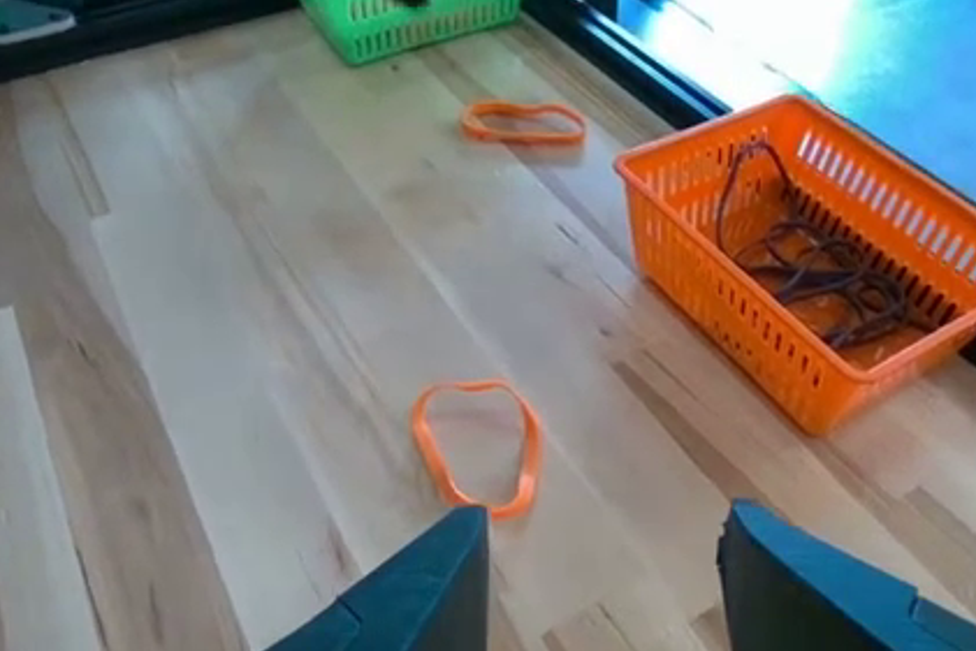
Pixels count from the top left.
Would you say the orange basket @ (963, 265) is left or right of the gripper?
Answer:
right
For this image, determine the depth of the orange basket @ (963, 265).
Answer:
about 32.1 cm
